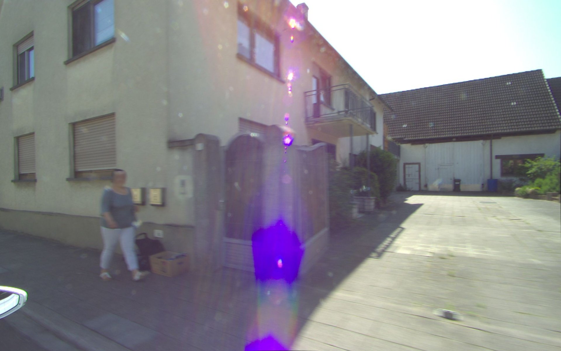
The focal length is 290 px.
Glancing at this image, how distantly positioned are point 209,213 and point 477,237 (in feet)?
19.9

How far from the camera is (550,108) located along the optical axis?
20.0 m

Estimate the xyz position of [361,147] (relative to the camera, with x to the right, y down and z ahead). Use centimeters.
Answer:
(418, -165, 1481)

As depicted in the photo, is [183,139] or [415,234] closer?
[183,139]

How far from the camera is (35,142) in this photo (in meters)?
8.09

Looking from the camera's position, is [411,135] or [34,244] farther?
[411,135]

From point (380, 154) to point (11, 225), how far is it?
1349 cm

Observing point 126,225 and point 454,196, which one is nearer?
point 126,225

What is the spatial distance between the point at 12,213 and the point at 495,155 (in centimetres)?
2677

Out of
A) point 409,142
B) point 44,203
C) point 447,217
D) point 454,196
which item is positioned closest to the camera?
point 44,203

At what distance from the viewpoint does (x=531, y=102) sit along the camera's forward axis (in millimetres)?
21151

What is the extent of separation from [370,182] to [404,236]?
5.13 meters

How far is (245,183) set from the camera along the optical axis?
431 centimetres

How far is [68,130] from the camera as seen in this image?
22.4 feet

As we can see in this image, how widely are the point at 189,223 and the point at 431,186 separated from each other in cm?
2257

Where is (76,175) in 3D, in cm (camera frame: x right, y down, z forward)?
(-486, -13, 684)

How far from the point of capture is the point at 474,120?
72.2ft

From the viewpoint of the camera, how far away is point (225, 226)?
4547 mm

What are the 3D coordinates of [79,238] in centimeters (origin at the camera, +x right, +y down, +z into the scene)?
(-457, 125, 649)

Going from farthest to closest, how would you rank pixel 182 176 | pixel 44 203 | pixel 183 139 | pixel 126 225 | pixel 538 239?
1. pixel 44 203
2. pixel 538 239
3. pixel 183 139
4. pixel 182 176
5. pixel 126 225

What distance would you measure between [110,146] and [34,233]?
3.98 m

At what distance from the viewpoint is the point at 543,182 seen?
51.7 ft

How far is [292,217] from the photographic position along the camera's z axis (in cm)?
385
